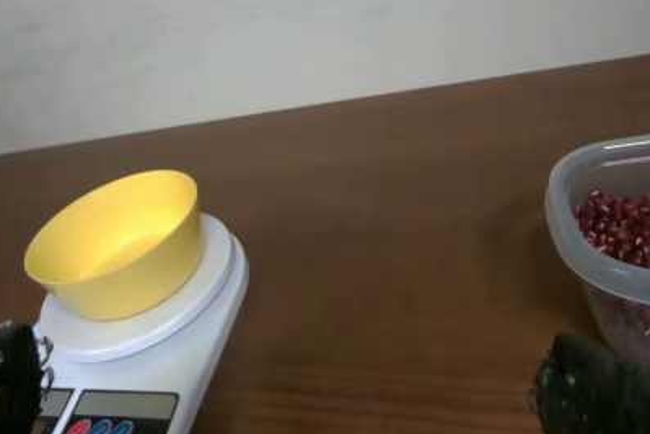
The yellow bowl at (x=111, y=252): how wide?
~10.0 centimetres.
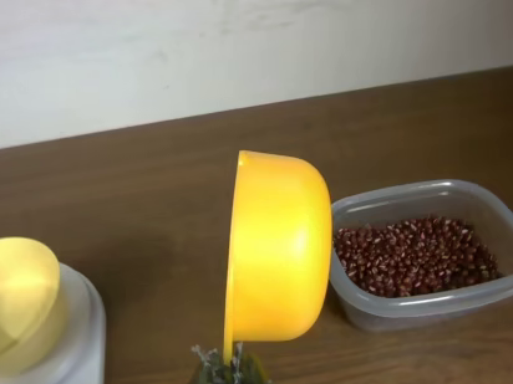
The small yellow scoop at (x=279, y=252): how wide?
~2.5 centimetres.
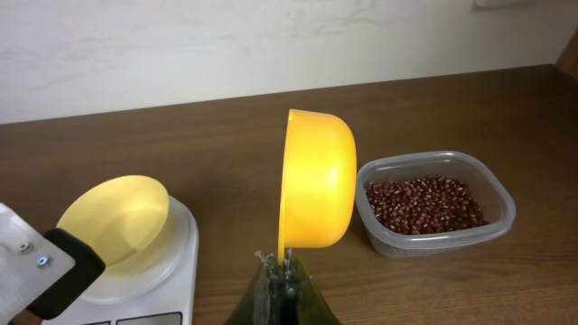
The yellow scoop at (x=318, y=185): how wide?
~2.5 centimetres.
